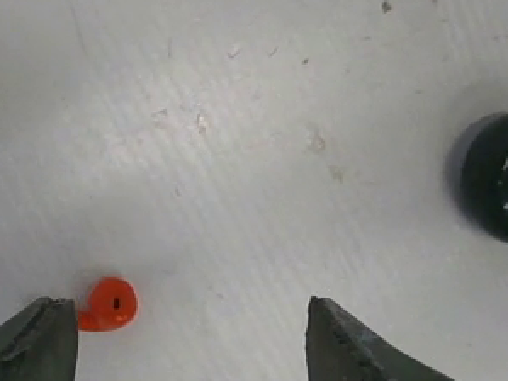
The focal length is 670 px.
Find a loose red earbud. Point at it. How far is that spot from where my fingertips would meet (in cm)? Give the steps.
Where the fingertips would meet: at (188, 310), depth ≈ 14.9 cm
Loose red earbud: at (106, 303), depth ≈ 21.5 cm
Forward = object depth - fingertip depth = 21.5 - 14.9 = 6.6 cm
Right of the fingertips ≈ -2.6 cm
Down from the fingertips ≈ 0.6 cm
Distance = √(forward² + right² + down²) = √(6.6² + (-2.6)² + 0.6²) = 7.1 cm
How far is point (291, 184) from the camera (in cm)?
23.0
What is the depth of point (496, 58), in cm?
24.2
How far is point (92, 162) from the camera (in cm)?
21.3
